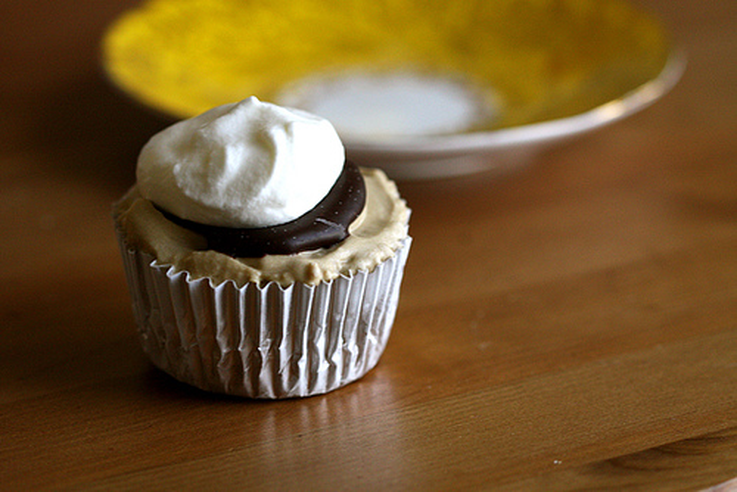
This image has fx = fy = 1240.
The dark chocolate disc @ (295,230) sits 28.3cm from the camera.
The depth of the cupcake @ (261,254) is 28.1cm.
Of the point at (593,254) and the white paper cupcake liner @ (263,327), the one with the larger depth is the point at (593,254).
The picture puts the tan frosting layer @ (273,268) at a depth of 27.9cm.
